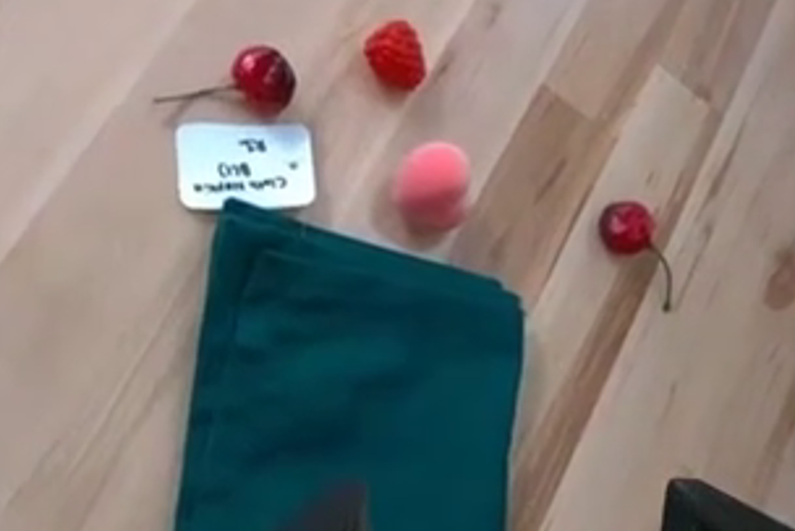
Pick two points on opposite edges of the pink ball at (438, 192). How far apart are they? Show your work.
Actual size ≈ 2.9 cm
Edge pixels: (390, 192), (466, 192)
Size in pixels = 466 - 390 = 76 px
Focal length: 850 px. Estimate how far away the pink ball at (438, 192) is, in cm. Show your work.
Depth = focal length × actual size / size in pixels = 850 × 2.9 / 76 = 32.4 cm
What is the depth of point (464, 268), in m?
0.352
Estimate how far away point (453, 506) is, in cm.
32.6
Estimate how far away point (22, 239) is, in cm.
29.2
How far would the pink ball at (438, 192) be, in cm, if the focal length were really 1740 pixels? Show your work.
Depth = focal length × actual size / size in pixels = 1740 × 2.9 / 76 = 66.4 cm
